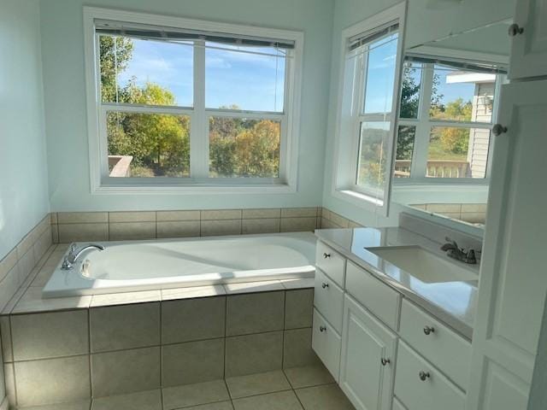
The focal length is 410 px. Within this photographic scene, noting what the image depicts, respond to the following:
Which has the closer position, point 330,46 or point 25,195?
point 25,195

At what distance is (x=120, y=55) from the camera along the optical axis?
303 cm

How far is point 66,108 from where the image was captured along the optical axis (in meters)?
2.93

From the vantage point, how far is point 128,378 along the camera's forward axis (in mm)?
2209

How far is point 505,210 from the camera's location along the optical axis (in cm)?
101

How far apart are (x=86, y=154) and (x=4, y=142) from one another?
863mm

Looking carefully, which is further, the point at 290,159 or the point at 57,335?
the point at 290,159

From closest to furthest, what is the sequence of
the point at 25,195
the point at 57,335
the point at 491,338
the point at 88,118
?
1. the point at 491,338
2. the point at 57,335
3. the point at 25,195
4. the point at 88,118

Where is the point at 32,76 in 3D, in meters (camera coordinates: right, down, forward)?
(-1.53, -0.82, 2.63)

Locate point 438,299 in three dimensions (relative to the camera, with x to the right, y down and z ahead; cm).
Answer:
(56, 32, 141)

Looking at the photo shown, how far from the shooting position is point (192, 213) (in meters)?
3.31

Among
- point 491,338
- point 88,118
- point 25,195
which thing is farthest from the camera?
point 88,118

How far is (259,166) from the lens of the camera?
11.5 ft

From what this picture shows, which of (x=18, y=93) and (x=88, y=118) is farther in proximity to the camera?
(x=88, y=118)

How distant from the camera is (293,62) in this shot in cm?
338

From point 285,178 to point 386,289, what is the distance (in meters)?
2.02

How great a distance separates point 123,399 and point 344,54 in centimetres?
273

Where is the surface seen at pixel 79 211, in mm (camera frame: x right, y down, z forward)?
(-1435, 48, 3066)

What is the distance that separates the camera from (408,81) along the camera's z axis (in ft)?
7.93

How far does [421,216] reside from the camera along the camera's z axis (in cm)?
232

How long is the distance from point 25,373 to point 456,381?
1.99 meters

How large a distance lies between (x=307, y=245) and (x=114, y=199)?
59.7 inches

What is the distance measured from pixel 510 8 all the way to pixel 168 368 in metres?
2.40
